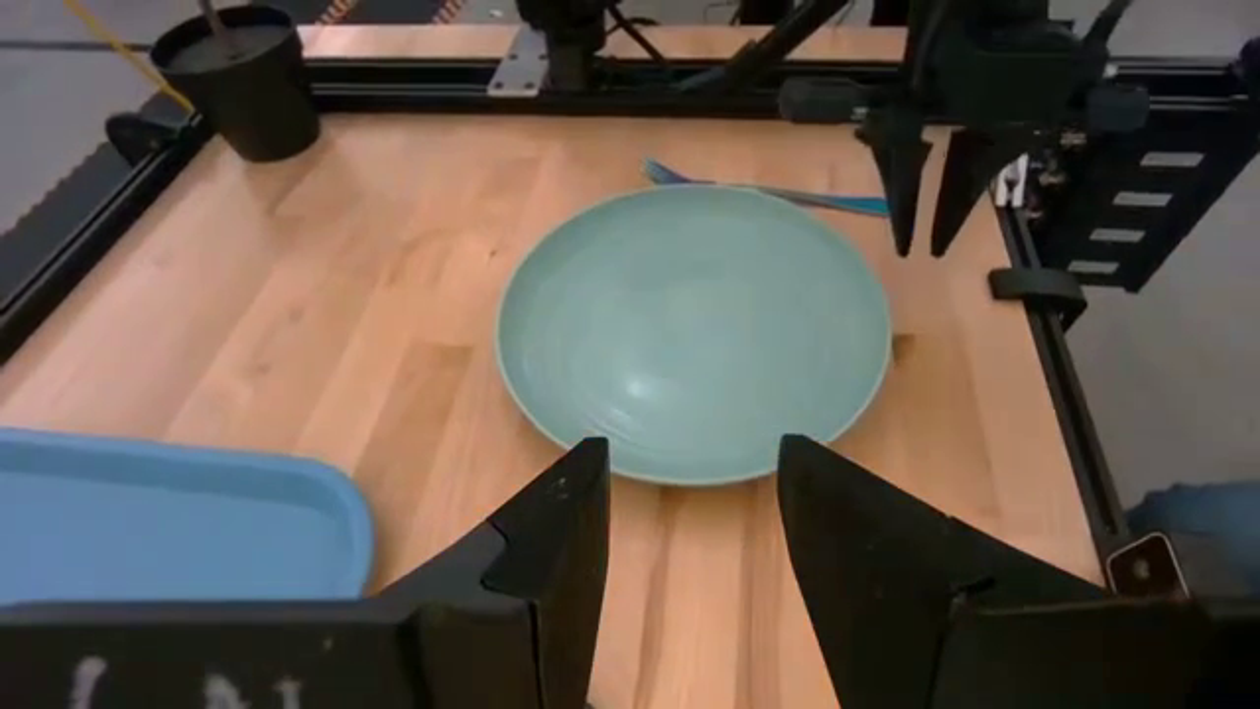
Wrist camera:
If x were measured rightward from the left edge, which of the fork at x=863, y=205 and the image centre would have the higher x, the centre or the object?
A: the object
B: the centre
A
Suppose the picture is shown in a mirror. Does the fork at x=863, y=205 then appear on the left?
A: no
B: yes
B
